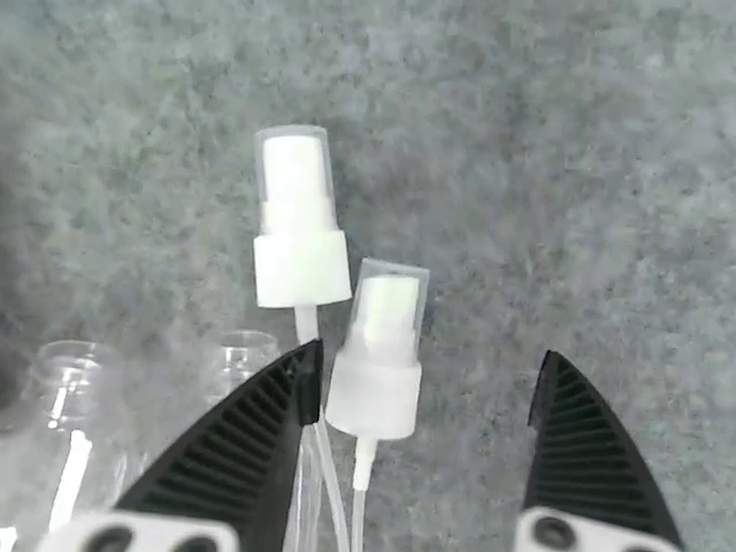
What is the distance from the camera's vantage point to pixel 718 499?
0.499ft

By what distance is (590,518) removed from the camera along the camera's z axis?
0.263 ft

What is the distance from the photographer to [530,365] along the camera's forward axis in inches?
5.81

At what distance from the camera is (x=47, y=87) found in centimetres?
14.4

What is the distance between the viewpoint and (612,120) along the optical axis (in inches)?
5.55

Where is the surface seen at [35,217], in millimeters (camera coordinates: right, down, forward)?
(-96, -17, 146)

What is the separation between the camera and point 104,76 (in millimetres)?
143

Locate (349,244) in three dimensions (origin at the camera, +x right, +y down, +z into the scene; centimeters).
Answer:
(-0.8, -0.9, 14.5)

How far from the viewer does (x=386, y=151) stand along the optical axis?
0.469 feet

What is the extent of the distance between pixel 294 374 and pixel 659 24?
0.430 feet

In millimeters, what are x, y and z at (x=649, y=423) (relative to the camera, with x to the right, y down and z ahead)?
(78, 42, 149)

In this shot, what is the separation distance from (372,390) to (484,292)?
43mm

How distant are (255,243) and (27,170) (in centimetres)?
7.0

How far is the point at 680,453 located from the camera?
15.0cm

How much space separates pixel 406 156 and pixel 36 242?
107mm

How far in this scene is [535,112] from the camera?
0.463 feet
